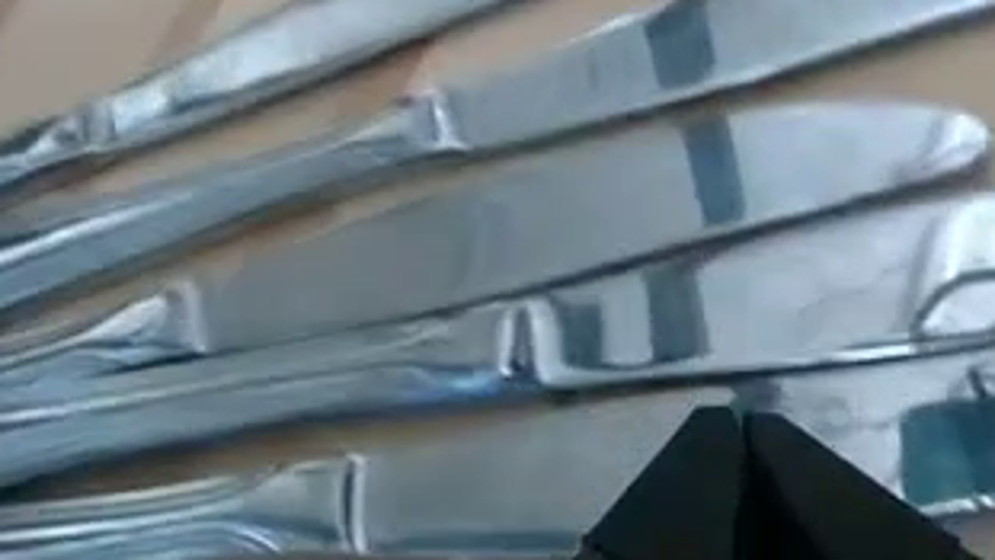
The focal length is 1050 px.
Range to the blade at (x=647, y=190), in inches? 5.4 inches
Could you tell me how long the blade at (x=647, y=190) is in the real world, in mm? 106 millimetres
